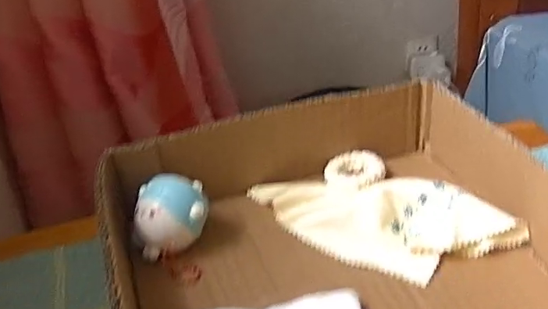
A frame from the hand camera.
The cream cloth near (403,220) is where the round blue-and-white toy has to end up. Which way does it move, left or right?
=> right
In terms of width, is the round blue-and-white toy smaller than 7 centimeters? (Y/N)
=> Y
